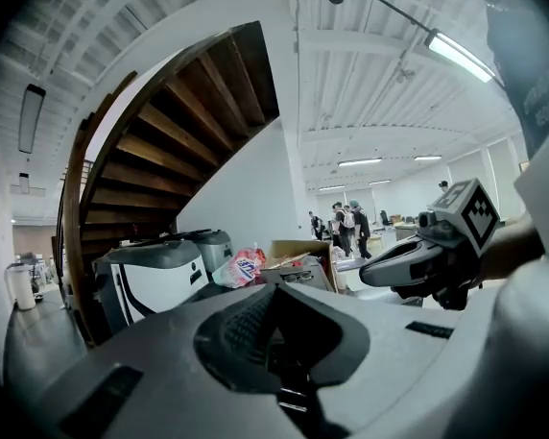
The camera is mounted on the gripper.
camera depth of pixel <254, 220> (feet): 5.9
pixel <226, 239> distance to camera (feet): 5.1
spatial distance pixel <291, 242> to pixel <372, 142> (feet): 10.5
depth at pixel <287, 95> (feet): 3.9
